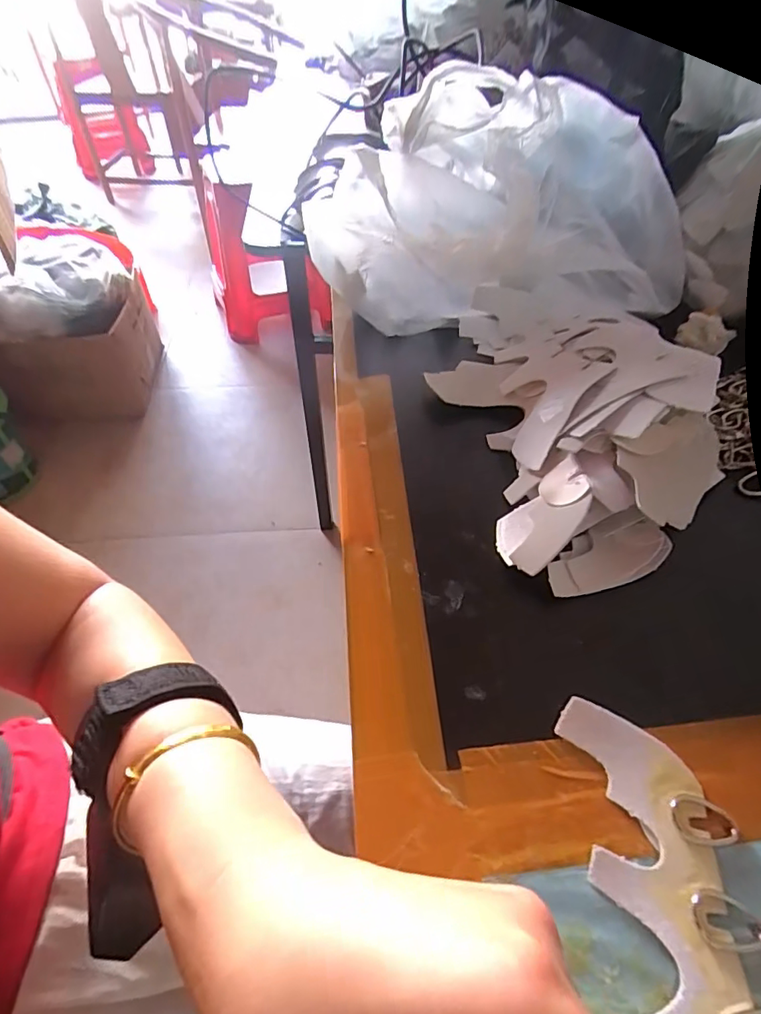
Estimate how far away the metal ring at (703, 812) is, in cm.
22.8
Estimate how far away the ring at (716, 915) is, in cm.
20.6
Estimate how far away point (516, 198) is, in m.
0.375
